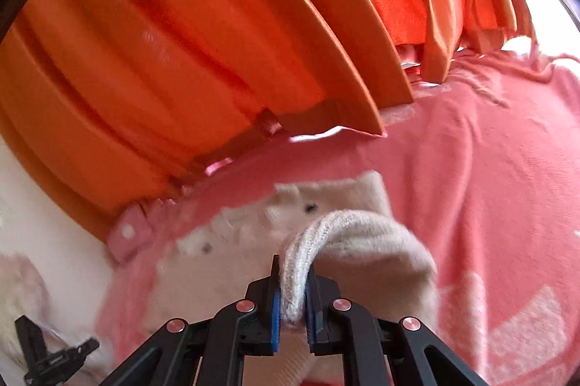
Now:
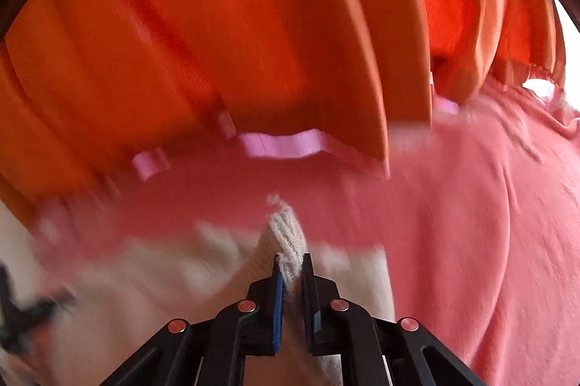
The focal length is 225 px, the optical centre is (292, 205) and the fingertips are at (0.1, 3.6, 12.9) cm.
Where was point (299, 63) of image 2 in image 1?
[316, 79]
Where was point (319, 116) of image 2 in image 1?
[338, 112]
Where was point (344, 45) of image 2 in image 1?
[337, 63]
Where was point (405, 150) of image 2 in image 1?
[396, 120]
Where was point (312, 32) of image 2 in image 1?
[319, 59]
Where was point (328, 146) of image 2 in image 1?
[345, 126]
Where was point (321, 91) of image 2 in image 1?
[335, 96]
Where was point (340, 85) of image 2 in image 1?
[344, 88]
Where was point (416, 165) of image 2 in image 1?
[404, 128]
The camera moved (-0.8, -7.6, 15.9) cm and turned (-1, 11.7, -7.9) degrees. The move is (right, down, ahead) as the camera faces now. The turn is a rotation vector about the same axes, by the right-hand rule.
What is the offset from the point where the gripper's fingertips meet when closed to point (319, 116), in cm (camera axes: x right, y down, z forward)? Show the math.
Same point in image 1: (338, 112)
Lens distortion: too large to triangulate
Estimated depth ~ 29.9 cm
Right of the camera ~ 3.8 cm
Down from the camera ~ -12.5 cm
Offset = (right, down, depth) - fingertips = (3.8, -12.5, 29.9) - (0.1, 3.6, 12.9) = (3.7, -16.1, 17.0) cm
Is that point where the fingertips would close? no
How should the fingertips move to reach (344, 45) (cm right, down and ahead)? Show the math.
Same point in image 1: (337, 63)
Lens distortion: too large to triangulate
Estimated depth ~ 18.7 cm
Right of the camera ~ 5.4 cm
Down from the camera ~ -16.7 cm
Offset = (right, down, depth) - fingertips = (5.4, -16.7, 18.7) - (0.1, 3.6, 12.9) = (5.3, -20.3, 5.8) cm
Is that point where the fingertips would close? no
